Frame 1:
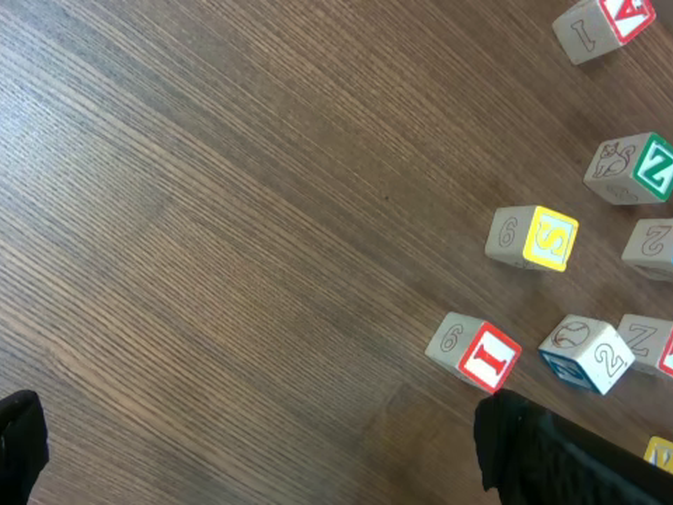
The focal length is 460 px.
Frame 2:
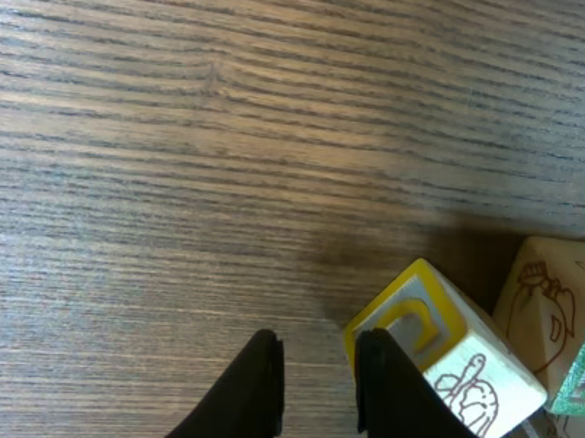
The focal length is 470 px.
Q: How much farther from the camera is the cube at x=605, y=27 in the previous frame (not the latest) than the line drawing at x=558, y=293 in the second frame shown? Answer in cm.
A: 14.5 centimeters
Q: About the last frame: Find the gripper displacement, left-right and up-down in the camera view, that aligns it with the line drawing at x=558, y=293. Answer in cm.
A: right: 5.4 centimeters; up: 0.3 centimeters
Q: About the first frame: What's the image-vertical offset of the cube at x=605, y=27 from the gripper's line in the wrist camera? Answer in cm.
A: up: 7.5 centimeters
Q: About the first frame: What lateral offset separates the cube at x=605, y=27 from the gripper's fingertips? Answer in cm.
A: right: 18.8 centimeters
